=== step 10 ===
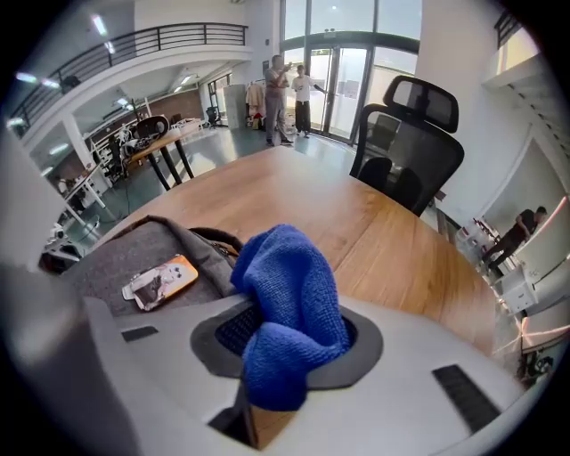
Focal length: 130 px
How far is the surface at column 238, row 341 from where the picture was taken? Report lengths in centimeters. 6.6 centimeters
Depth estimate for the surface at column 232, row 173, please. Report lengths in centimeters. 39.9 centimeters
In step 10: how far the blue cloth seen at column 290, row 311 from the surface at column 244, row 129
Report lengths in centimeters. 529.2 centimeters
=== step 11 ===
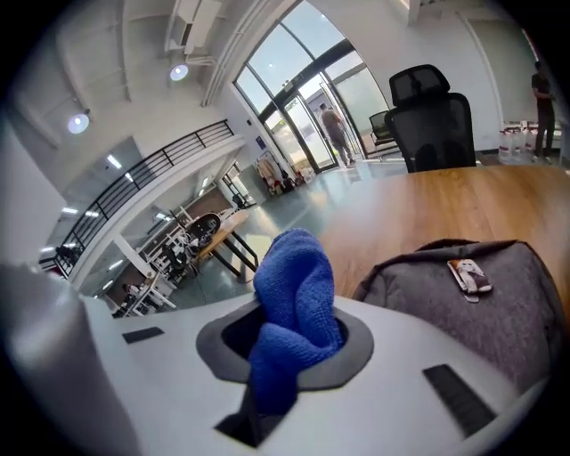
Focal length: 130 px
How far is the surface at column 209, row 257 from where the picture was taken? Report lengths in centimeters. 365.7 centimeters
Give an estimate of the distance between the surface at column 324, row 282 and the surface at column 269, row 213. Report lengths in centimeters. 384.4 centimeters
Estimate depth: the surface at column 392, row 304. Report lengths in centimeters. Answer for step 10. 16.6 centimeters
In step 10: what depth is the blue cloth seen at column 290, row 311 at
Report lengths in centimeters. 7.5 centimeters
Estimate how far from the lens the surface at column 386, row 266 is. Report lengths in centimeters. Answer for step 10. 21.0 centimeters
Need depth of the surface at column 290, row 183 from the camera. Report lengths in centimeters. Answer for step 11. 453.8 centimeters
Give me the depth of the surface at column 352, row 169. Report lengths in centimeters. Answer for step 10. 67.6 centimeters
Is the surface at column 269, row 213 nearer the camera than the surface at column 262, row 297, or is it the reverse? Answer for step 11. The surface at column 262, row 297
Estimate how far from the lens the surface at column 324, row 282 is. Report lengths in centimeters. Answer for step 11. 7.9 centimeters
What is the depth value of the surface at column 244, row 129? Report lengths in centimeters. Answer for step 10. 396.1 centimeters
